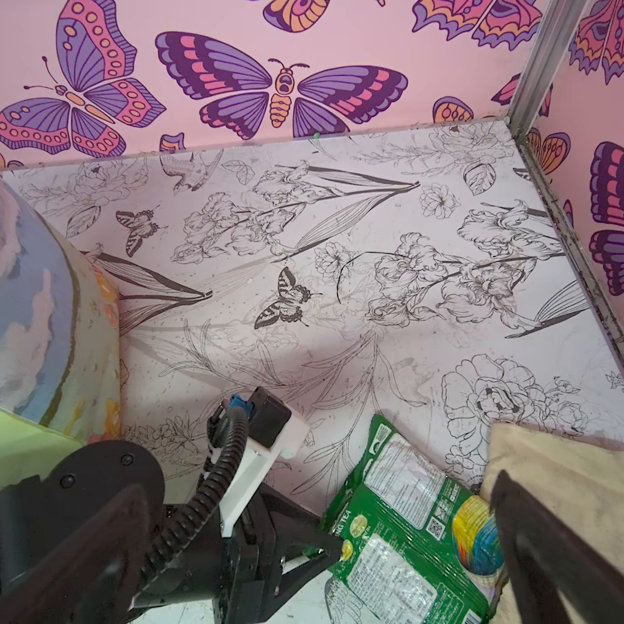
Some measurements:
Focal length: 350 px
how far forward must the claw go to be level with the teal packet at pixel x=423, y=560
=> Roughly 10.2 cm ahead of the tips.
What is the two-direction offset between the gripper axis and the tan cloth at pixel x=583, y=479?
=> To center the tan cloth at pixel x=583, y=479 on the tool axis, the gripper moves 23.5 cm to the right and 18.3 cm down.
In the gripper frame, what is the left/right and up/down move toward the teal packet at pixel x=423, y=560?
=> The move is 8.1 cm to the right and 20.3 cm down.
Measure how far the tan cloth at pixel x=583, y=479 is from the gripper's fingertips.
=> Around 33.6 cm to the tan cloth at pixel x=583, y=479.
